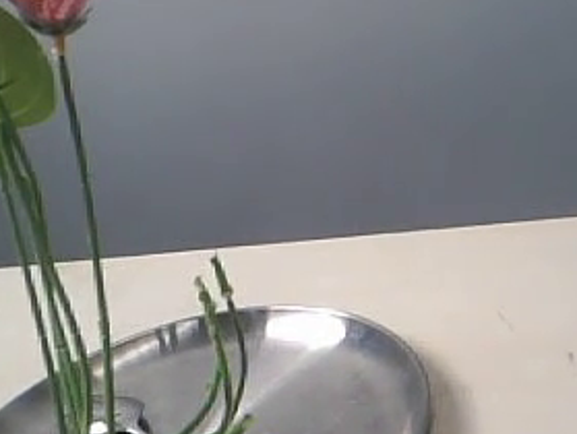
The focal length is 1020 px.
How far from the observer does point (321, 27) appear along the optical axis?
94.4 centimetres

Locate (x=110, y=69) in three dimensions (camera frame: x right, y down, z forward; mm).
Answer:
(-178, -149, 1030)

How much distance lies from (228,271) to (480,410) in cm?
27.3

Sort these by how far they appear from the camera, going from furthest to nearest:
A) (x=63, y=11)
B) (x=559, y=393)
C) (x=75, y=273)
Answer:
1. (x=75, y=273)
2. (x=559, y=393)
3. (x=63, y=11)

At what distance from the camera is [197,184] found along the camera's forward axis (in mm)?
1056

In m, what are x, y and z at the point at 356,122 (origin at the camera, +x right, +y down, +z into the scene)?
(0.066, -0.091, 0.974)

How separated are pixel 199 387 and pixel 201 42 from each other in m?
0.49

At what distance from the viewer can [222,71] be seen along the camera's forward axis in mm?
994

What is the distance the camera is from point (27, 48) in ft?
1.15

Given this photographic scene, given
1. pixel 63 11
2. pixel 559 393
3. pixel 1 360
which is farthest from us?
pixel 1 360

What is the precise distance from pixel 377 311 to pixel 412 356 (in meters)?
0.09

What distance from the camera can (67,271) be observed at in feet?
2.73

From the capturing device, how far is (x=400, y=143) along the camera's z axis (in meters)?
0.97

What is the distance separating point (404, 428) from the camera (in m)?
0.49

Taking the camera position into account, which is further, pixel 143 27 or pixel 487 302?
pixel 143 27

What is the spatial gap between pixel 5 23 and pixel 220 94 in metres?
0.66

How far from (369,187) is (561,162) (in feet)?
0.61

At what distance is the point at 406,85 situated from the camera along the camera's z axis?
0.94m

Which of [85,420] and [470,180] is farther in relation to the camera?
[470,180]

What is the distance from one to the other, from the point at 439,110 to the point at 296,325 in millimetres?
403

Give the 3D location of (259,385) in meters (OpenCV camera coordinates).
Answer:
(-0.016, 0.093, 0.569)

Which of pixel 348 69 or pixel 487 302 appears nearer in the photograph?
pixel 487 302

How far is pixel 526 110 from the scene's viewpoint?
0.92 metres
